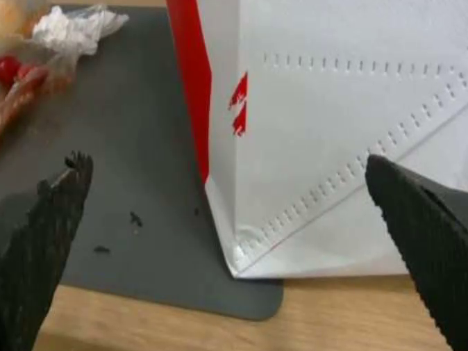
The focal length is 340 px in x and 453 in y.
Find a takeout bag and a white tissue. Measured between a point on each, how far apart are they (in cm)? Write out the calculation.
Takeout bag: pixel (337, 40), depth ≈ 13.7 cm
White tissue: pixel (76, 32), depth ≈ 40.4 cm
Gap in the image plane ≈ 22.4 cm
Depth gap = 40.4 - 13.7 = 26.7 cm
Distance = sqrt(gap in the image plane^2 + depth gap^2) = sqrt(22.4^2 + 26.7^2) = 34.9 cm
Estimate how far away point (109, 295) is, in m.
0.20
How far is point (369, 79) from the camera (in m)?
0.14
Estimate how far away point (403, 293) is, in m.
0.18
